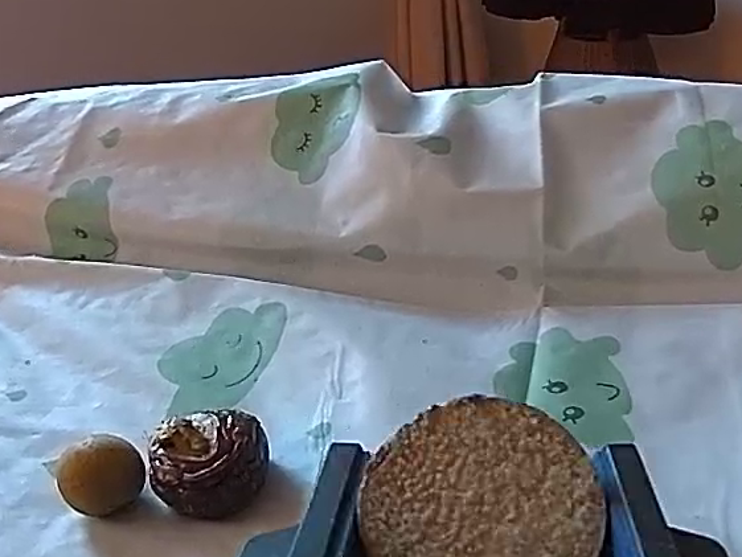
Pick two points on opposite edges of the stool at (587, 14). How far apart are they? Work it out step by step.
True span ≈ 57.3 cm
Opposite edges: (486, 9), (712, 21)
Span in pixels = √((712 − 486)² + (21 − 9)²) = 226 px
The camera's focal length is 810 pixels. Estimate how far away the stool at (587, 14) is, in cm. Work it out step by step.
Distance = focal length × true span ÷ span in pixels = 810 × 57.3 ÷ 226 = 205.4 cm
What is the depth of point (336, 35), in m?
2.12
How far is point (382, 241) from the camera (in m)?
0.33
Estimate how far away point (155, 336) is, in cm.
30.0
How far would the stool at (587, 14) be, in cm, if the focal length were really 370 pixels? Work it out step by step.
Distance = focal length × true span ÷ span in pixels = 370 × 57.3 ÷ 226 = 93.8 cm
